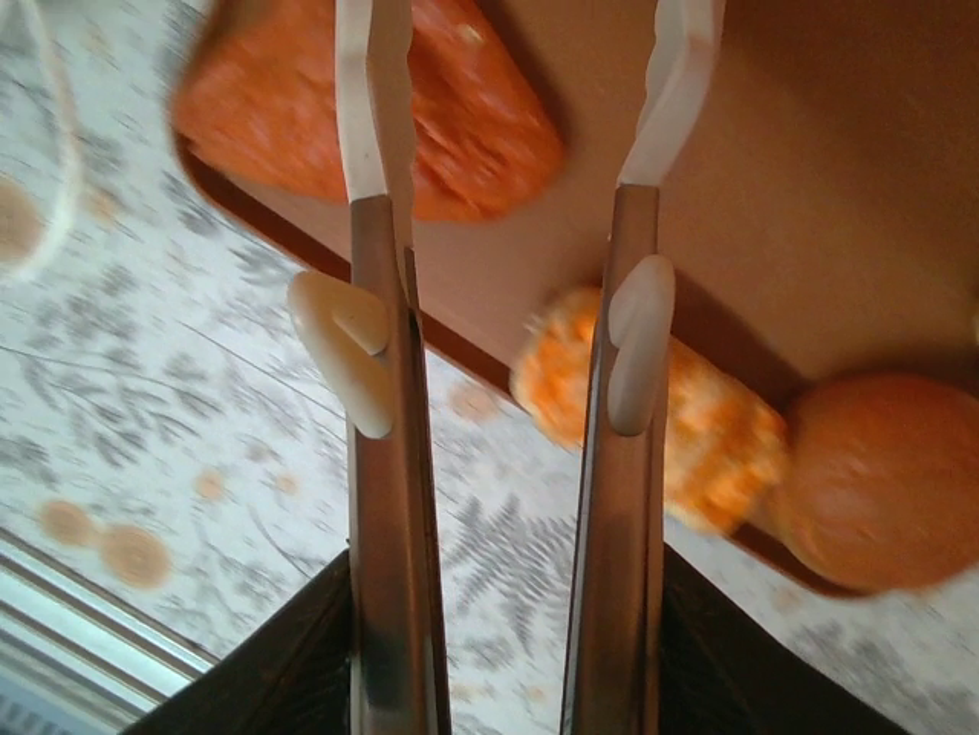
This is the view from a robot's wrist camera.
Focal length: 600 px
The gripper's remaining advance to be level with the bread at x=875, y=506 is 0.104 m.
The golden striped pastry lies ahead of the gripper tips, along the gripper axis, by 0.114 m.
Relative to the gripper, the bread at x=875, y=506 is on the right.
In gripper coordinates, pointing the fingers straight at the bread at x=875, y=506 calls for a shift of 0.141 m to the right and 0.072 m down.
